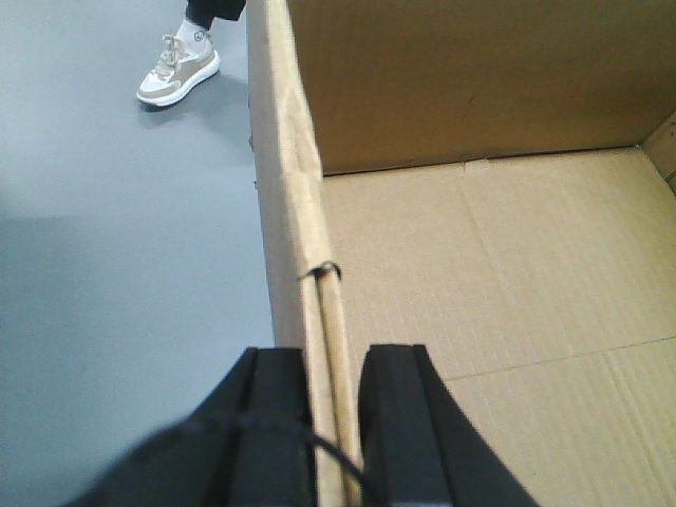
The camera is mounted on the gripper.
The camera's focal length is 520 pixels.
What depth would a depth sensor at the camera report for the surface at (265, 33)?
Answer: Maybe 14 cm.
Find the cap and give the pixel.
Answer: The camera can't see the cap from here.
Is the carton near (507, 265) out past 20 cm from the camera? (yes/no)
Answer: yes
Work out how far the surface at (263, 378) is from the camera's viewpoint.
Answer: Its depth is about 10 cm.
